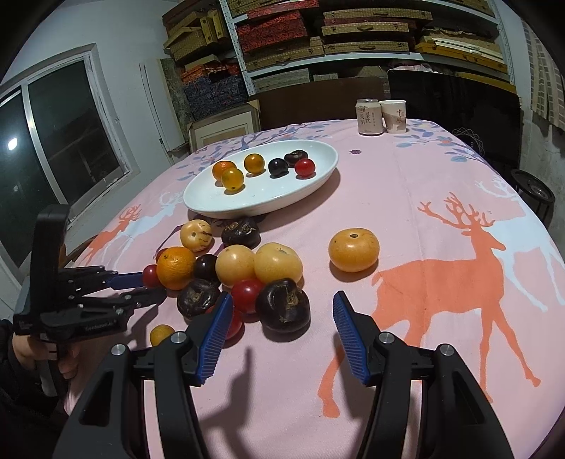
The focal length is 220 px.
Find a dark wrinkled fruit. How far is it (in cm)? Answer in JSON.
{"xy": [281, 305], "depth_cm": 14.4}
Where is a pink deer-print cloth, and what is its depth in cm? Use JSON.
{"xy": [469, 271], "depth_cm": 14.1}
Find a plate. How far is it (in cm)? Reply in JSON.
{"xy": [207, 196], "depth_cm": 35.5}
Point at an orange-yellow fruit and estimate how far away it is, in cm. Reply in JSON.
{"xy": [175, 265], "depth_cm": 19.6}
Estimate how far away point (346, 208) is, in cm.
25.3
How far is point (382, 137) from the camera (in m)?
0.44
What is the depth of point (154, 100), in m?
1.18
